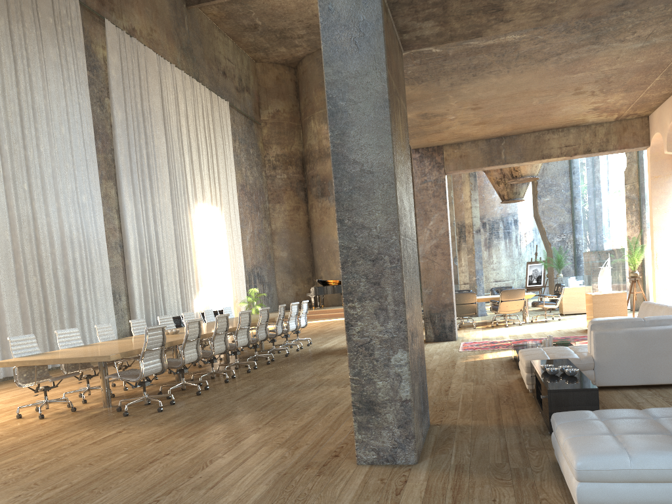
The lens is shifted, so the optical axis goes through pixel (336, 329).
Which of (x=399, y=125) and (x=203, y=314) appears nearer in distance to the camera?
(x=399, y=125)

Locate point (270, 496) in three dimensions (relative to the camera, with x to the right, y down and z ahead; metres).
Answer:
(-0.43, 1.08, 3.73)

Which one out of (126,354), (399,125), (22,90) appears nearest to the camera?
(399,125)

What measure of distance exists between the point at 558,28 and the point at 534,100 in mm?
2658

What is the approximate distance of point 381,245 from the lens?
13.2ft

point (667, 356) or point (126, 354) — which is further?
point (126, 354)

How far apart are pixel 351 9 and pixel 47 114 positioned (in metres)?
11.1

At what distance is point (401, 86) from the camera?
467cm

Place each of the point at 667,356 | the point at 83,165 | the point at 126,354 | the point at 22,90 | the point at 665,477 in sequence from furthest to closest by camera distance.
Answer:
the point at 83,165
the point at 22,90
the point at 126,354
the point at 667,356
the point at 665,477

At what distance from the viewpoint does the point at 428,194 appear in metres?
11.4

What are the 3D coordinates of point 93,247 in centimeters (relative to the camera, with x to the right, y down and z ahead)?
(-584, -200, 1389)

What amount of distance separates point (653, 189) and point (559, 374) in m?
7.24

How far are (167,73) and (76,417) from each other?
1421 cm

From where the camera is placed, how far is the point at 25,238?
1182 cm

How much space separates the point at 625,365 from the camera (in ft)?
19.3

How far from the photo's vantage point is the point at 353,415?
13.8 ft

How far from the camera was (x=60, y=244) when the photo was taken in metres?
12.8

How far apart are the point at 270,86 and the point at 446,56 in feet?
70.3

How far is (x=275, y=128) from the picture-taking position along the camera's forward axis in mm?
26359

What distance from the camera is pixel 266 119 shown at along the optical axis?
2621cm

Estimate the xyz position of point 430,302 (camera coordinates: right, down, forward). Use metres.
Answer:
(1.91, -0.55, 11.60)

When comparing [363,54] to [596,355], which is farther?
[596,355]

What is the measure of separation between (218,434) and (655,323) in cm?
453
